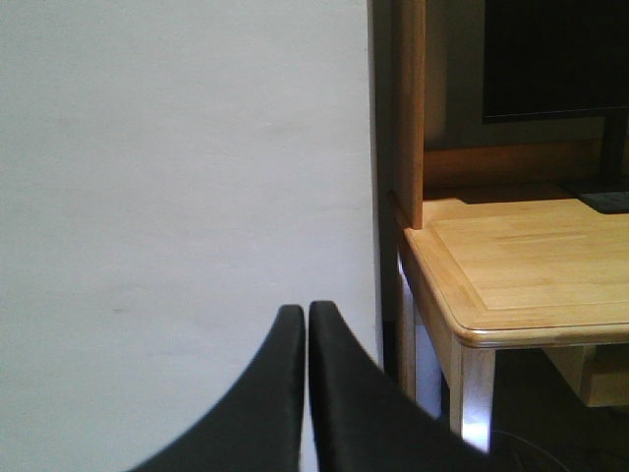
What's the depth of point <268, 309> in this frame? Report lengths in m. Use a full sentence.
Point <268, 309> lies at roughly 0.861 m from the camera.
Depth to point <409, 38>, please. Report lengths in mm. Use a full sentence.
In this image, the depth of point <409, 38> is roughly 767 mm.
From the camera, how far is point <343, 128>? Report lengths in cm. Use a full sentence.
Point <343, 128> appears at a camera distance of 75.2 cm.
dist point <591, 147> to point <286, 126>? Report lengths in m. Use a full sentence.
The direct distance between point <591, 147> and point <286, 126> works out to 0.630 m.
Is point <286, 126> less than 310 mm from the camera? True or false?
false
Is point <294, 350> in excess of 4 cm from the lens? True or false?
true
